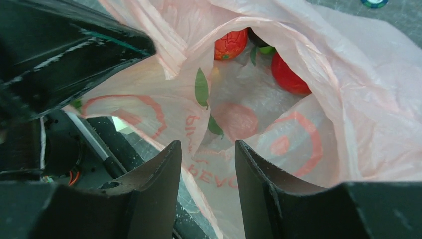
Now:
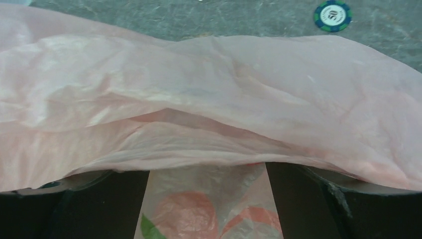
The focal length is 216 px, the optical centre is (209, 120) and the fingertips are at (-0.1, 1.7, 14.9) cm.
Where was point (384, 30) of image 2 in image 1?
[410, 13]
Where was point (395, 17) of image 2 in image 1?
[419, 6]
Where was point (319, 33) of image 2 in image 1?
[362, 9]
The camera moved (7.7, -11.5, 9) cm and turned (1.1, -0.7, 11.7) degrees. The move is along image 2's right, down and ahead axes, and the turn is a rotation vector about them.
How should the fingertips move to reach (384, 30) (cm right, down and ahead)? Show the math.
Match in image 1: (410, 13)
Lens distortion: small
With the camera's turn undone = (410, 13) rotated by (-1.1, 0.7, -11.7) degrees = (387, -22)
Shift in y = -22 - 30 = -52 px
Pixels from centre = -22 - 120 = -142 px
Depth = (focal length · move down - pixels from centre · move ahead) / shift = (216 · (-11.5) - (-142) · 9) / (-52) = (-2484 - (-1278)) / (-52) = -1206 / (-52) = 23.2 cm
Right of the camera ≈ 19.0 cm
Down from the camera ≈ -9.7 cm
Offset = (right, down, depth) - fingertips = (19.0, -9.7, 23.2) - (-0.1, 1.7, 14.9) = (19.1, -11.4, 8.3) cm
Would closing now pinch that exact spot? no
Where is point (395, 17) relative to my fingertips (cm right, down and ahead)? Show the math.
Match in image 1: (419, 6)
Lens distortion: small
With the camera's turn undone = (419, 6) rotated by (-1.1, 0.7, -11.7) degrees = (394, -30)
Shift in y = -30 - 17 = -47 px
Pixels from centre = -30 - 120 = -150 px
Depth = (focal length · move down - pixels from centre · move ahead) / shift = (216 · (-11.5) - (-150) · 9) / (-47) = (-2484 - (-1350)) / (-47) = -1134 / (-47) = 24.1 cm
Right of the camera ≈ 21.0 cm
Down from the camera ≈ -11.6 cm
Offset = (right, down, depth) - fingertips = (21.0, -11.6, 24.1) - (-0.1, 1.7, 14.9) = (21.1, -13.3, 9.2) cm
Would closing now pinch that exact spot? no
